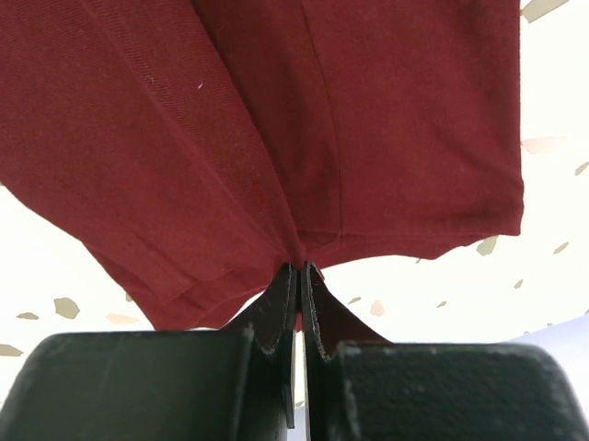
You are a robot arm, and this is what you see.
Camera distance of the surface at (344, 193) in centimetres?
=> 20.9 centimetres.
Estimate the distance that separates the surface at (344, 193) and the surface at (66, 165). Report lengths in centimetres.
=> I get 14.4 centimetres.
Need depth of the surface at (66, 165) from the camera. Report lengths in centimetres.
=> The surface at (66, 165) sits about 17.5 centimetres away.
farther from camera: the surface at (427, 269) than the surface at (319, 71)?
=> Yes
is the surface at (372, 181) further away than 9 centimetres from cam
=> Yes
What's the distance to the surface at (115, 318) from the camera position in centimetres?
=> Its depth is about 24.6 centimetres.
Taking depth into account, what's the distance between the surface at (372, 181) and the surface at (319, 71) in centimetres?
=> Roughly 6.7 centimetres.
